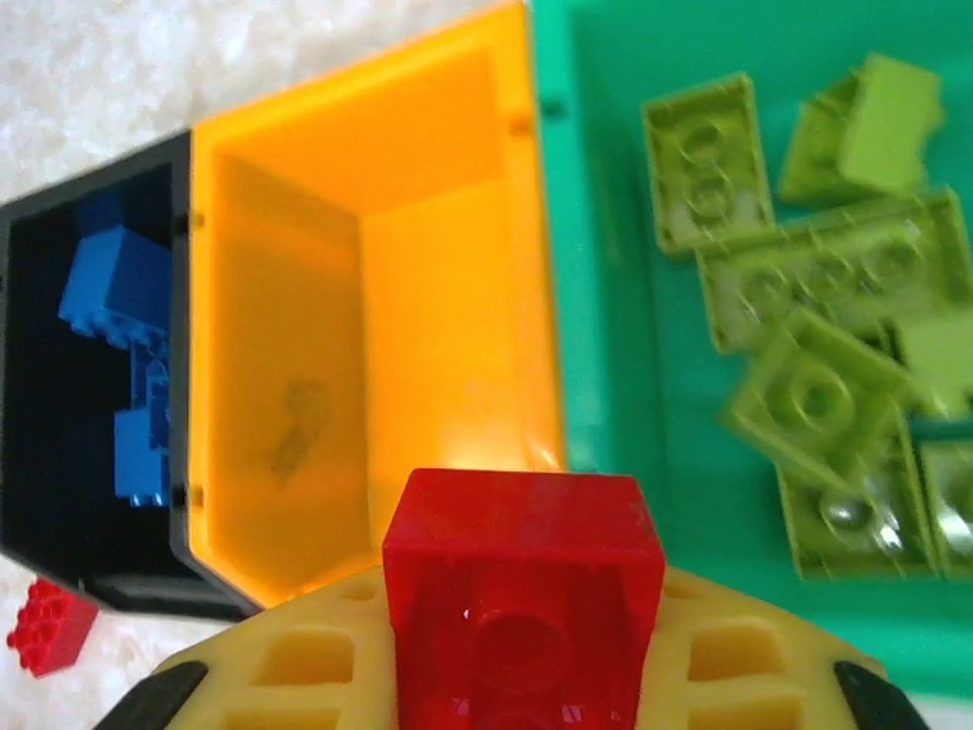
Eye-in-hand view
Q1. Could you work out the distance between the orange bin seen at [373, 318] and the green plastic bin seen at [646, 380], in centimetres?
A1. Estimated: 12 cm.

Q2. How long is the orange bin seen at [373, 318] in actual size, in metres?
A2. Somewhere around 0.17 m.

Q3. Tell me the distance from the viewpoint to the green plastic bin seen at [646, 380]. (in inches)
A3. That's 7 in.

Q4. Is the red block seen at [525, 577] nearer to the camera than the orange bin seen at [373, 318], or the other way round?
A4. Looks like the red block.

